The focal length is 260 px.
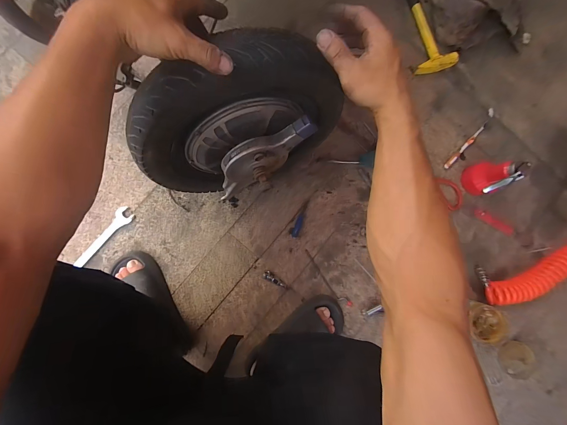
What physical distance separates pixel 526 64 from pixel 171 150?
89.4 centimetres

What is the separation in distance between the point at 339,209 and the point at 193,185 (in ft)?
1.178

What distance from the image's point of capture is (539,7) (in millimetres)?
712

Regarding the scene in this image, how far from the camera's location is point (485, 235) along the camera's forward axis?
0.666 m

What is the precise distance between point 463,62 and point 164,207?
85.3 centimetres

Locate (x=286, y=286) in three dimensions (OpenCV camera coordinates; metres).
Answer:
(0.008, 0.180, 0.637)

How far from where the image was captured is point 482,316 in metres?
0.615

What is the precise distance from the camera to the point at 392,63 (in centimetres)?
27.5

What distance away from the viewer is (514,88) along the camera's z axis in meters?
0.671

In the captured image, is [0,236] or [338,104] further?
[338,104]

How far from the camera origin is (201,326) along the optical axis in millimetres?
616

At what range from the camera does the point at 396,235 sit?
27.5 centimetres

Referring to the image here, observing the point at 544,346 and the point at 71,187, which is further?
the point at 544,346

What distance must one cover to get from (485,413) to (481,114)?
0.722m

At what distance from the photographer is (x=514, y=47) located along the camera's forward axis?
25.56 inches

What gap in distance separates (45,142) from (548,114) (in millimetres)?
978

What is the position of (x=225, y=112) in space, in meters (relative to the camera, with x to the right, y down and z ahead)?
(-0.082, -0.142, 0.373)

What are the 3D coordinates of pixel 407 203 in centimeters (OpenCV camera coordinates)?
(12.8, -1.0, 27.2)

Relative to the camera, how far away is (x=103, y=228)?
2.042 feet

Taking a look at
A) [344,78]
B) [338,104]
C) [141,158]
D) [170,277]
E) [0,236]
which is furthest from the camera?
[170,277]

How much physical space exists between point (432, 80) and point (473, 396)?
711 mm

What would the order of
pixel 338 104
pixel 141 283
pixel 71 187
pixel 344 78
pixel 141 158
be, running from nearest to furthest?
1. pixel 71 187
2. pixel 344 78
3. pixel 141 158
4. pixel 338 104
5. pixel 141 283

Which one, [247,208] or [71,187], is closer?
[71,187]
